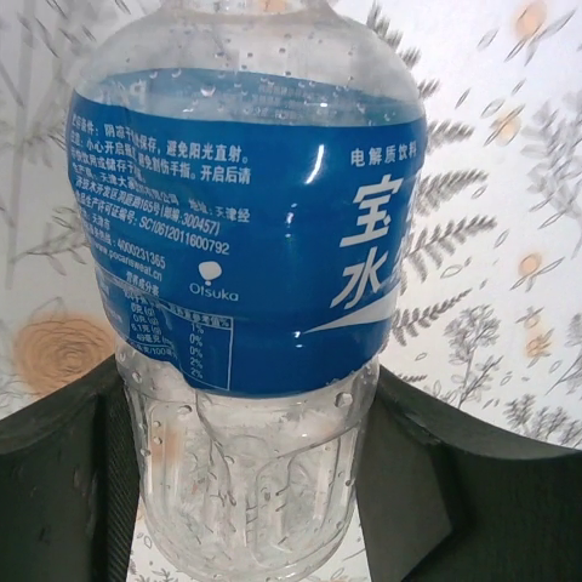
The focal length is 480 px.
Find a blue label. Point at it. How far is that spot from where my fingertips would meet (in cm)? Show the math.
Where the fingertips would meet: pixel (245, 352), depth ~ 14.9 cm
Blue label: pixel (244, 239), depth ~ 7.0 cm
Forward = object depth - fingertip depth = 7.0 - 14.9 = -7.9 cm
Right of the fingertips ~ -0.1 cm
Down from the fingertips ~ -2.6 cm
Straight-line distance = sqrt(forward**2 + right**2 + down**2) = sqrt((-7.9)**2 + (-0.1)**2 + (-2.6)**2) = 8.3 cm
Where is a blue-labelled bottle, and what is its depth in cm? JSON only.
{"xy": [247, 133], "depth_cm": 6.5}
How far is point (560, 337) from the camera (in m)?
0.209
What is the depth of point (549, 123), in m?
0.167
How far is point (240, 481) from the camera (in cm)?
10.4
